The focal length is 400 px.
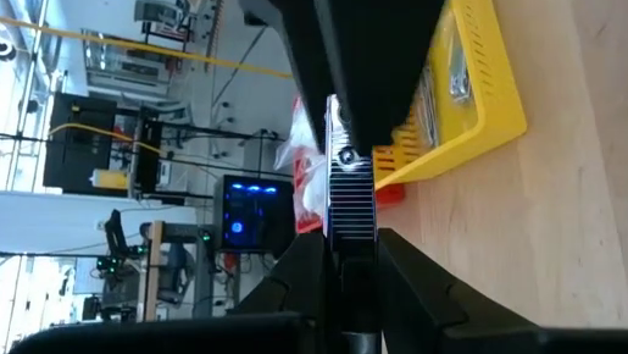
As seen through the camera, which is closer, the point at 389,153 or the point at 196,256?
the point at 389,153

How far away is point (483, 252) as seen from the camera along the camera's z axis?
26.1 cm

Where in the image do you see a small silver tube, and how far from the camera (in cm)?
[459, 77], 29.1 cm

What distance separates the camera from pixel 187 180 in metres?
3.374

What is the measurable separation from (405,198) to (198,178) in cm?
324.2

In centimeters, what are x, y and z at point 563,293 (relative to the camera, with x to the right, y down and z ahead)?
(13.3, 6.2, 20.9)

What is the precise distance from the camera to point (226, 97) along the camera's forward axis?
448.1cm

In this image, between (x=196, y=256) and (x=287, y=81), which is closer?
(x=196, y=256)

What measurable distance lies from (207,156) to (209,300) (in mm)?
1501

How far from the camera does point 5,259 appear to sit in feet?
10.199

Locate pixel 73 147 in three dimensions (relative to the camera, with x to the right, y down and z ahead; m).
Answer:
(-1.564, -0.194, 2.555)

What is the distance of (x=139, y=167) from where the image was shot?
8.765 feet

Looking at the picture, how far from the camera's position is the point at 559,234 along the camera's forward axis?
0.713 feet

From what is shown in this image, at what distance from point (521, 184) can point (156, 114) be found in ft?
9.516

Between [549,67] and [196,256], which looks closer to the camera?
[549,67]

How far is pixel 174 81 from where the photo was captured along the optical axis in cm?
477.3

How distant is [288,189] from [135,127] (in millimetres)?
1109

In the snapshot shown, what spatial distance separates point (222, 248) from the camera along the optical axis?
2.425 meters
